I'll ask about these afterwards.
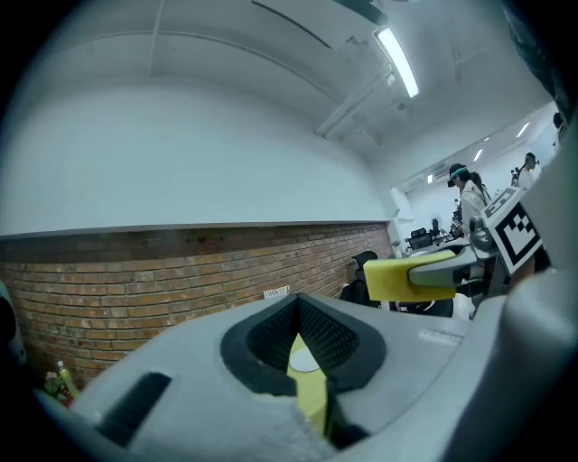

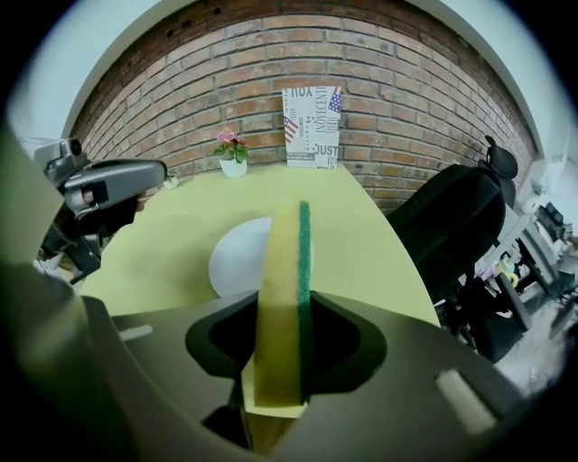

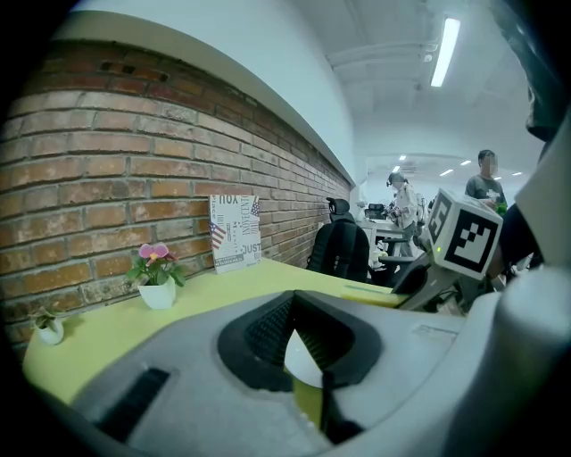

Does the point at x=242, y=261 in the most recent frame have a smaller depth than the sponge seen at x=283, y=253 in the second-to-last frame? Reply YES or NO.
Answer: NO
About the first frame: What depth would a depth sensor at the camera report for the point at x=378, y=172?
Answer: 2572 millimeters
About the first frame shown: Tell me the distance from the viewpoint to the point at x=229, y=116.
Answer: 881 millimeters
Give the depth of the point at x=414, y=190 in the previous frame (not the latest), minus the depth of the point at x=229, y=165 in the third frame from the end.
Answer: -241 millimeters
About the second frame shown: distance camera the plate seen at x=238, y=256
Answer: 197 millimeters
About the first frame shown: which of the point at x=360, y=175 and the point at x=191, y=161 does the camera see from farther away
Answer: The point at x=360, y=175
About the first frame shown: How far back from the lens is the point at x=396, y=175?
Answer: 2318 millimeters
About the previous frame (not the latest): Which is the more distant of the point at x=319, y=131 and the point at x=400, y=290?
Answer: The point at x=319, y=131
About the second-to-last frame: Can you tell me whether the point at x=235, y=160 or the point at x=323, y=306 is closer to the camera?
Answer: The point at x=323, y=306
